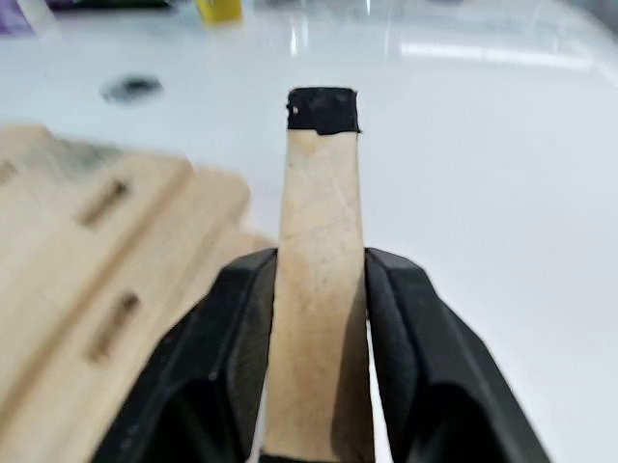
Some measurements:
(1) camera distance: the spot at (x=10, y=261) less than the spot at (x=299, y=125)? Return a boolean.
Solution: False
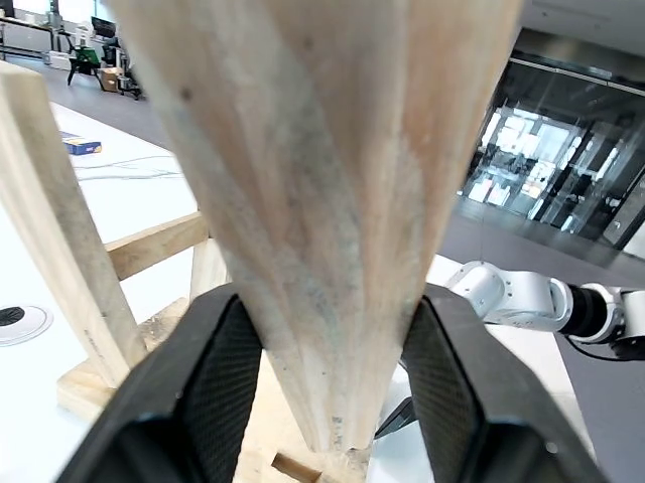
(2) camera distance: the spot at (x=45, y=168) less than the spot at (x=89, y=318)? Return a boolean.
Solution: True
